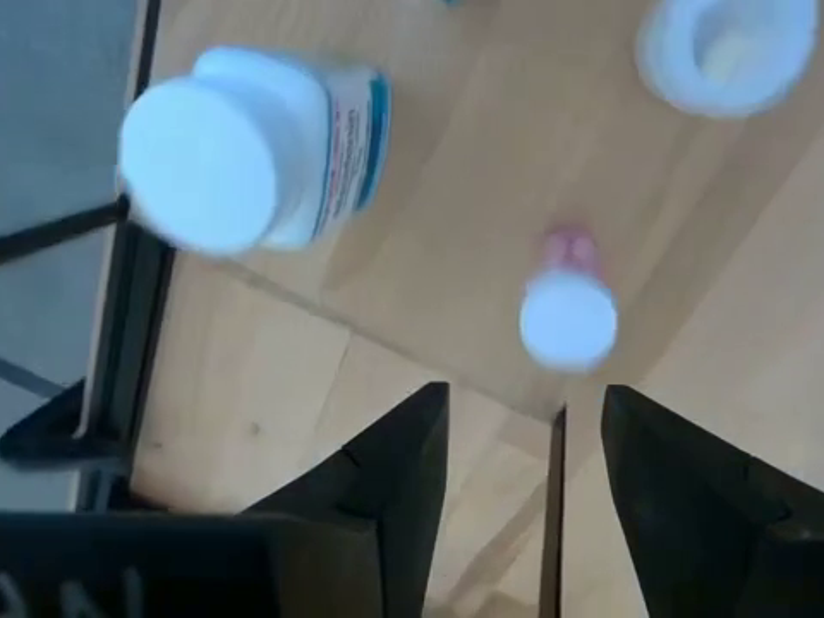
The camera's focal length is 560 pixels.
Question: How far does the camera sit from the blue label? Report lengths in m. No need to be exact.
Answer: 0.17 metres.

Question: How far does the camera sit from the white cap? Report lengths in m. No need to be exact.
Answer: 0.15 metres.

